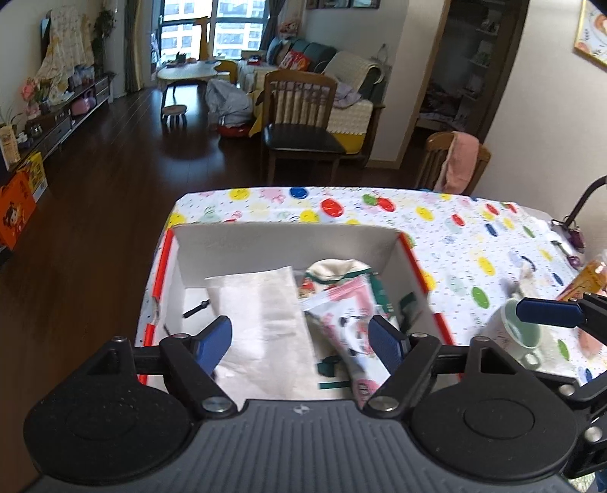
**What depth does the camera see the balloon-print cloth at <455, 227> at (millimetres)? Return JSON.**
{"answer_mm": 557}

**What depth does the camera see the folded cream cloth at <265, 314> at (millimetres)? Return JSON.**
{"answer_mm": 249}

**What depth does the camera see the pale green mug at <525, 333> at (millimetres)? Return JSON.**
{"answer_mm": 317}

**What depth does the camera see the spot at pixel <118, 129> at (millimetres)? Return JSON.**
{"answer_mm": 2320}

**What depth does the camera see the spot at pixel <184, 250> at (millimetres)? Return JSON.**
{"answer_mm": 305}

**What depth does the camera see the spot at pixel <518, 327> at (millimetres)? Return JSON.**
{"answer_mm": 332}

